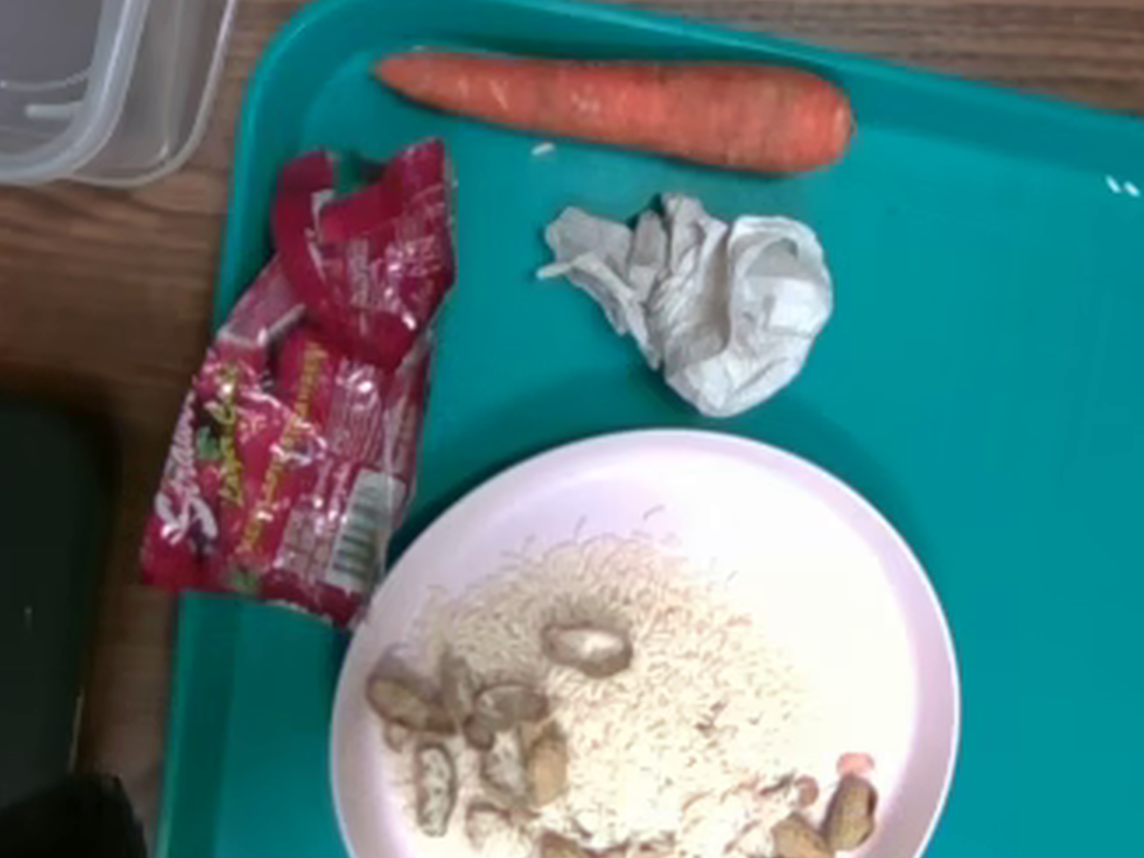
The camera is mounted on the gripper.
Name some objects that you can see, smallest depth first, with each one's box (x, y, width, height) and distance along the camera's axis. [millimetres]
red snack wrapper: [140, 140, 315, 487], 301 mm
crumpled white paper: [539, 193, 294, 224], 305 mm
orange carrot: [374, 53, 480, 119], 306 mm

